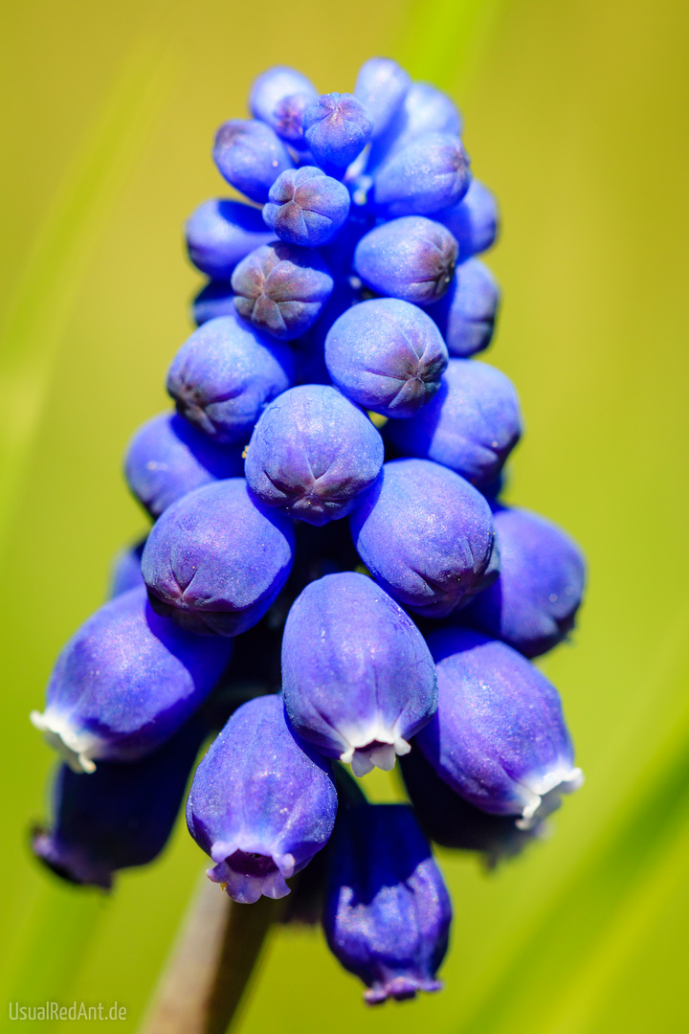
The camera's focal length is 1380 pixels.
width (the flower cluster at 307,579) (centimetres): 1
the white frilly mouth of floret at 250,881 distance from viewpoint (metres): 0.03
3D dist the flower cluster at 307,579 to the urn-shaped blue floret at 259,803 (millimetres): 7
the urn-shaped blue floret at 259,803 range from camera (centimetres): 3
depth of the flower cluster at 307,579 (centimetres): 4
